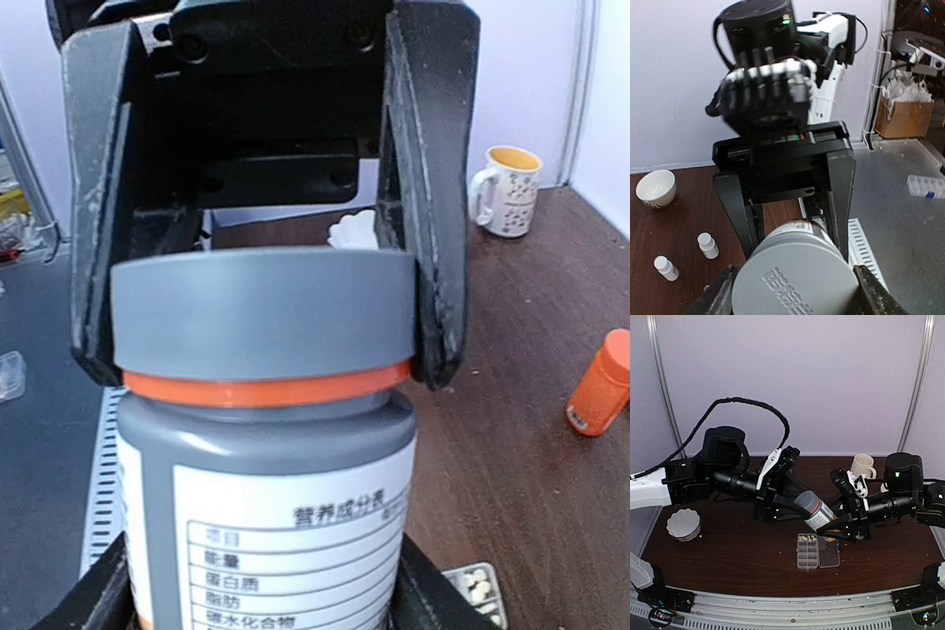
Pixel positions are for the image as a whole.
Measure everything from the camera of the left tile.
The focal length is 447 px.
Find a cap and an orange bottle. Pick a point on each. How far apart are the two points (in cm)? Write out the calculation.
Cap: at (263, 317), depth ≈ 5.3 cm
Orange bottle: at (607, 380), depth ≈ 30.9 cm
Offset across the image ≈ 32.4 cm
Depth offset = 30.9 - 5.3 = 25.6 cm
Distance = sqrt(offset across the image^2 + depth offset^2) = sqrt(32.4^2 + 25.6^2) = 41.3 cm
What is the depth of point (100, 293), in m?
0.07
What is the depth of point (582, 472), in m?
0.33
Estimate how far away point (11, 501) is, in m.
0.40
